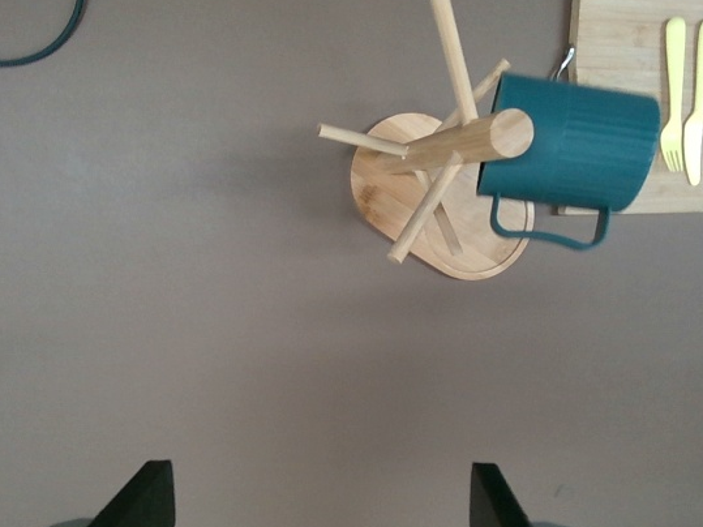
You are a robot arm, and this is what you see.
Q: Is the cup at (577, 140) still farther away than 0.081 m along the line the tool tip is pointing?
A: Yes
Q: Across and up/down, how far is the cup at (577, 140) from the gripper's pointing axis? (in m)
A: Right by 0.137 m, up by 0.143 m
